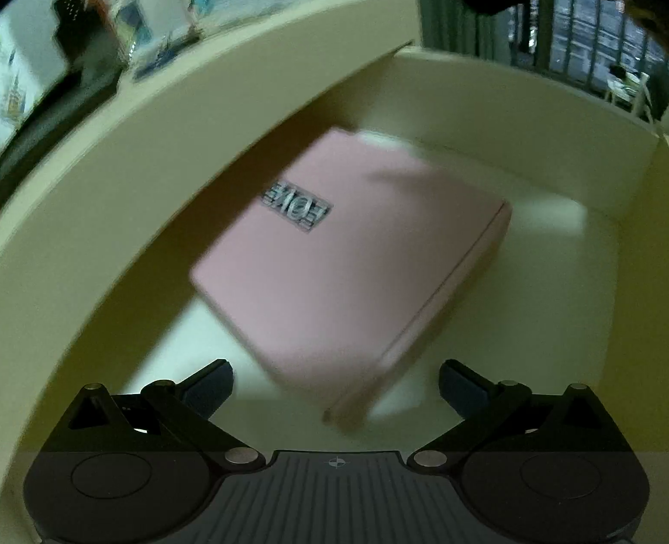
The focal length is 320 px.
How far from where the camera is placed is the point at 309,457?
5.9 centimetres

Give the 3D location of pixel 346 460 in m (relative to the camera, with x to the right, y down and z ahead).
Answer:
(0.003, 0.039, 0.058)

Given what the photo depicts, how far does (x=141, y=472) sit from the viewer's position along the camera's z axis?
0.157 feet

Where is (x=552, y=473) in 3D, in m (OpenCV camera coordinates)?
(0.044, 0.040, 0.044)

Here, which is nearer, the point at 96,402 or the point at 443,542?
the point at 443,542

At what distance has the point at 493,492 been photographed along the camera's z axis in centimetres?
4.4

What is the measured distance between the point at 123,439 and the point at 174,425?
0.02m

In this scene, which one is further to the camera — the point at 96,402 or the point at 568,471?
the point at 96,402

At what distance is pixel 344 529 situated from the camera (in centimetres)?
4.0

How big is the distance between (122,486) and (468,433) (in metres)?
0.08

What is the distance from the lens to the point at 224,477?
53mm

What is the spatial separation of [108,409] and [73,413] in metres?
0.01

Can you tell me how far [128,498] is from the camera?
0.04 m

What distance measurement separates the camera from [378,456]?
0.195ft

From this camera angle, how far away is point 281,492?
0.160 feet
